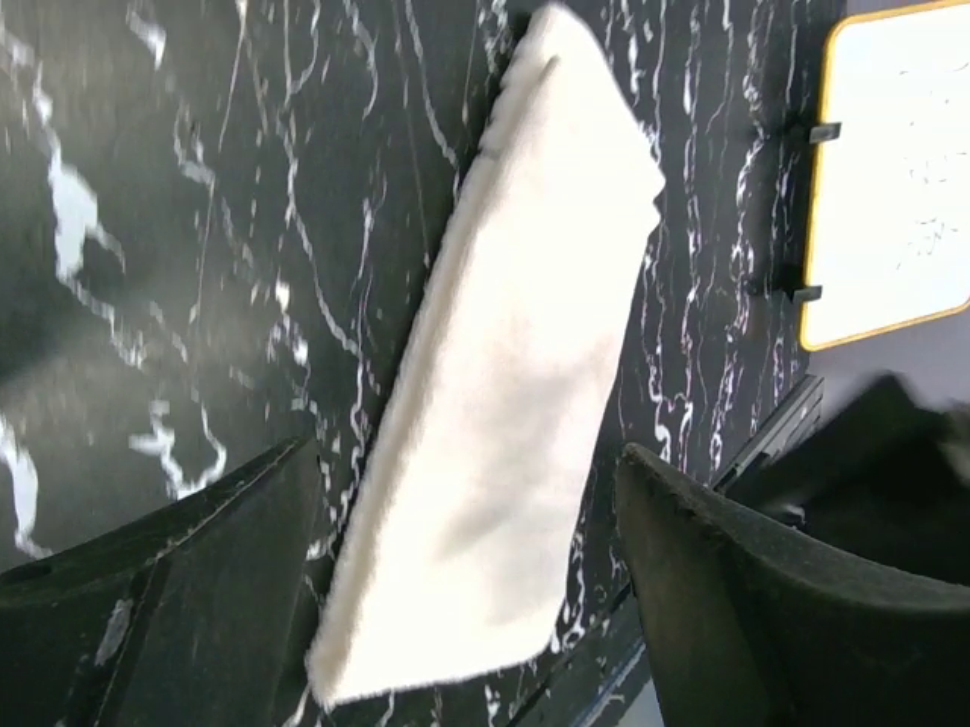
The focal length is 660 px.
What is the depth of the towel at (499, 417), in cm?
30.7
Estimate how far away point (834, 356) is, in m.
0.801
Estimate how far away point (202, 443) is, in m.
0.213
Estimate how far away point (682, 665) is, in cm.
8.8
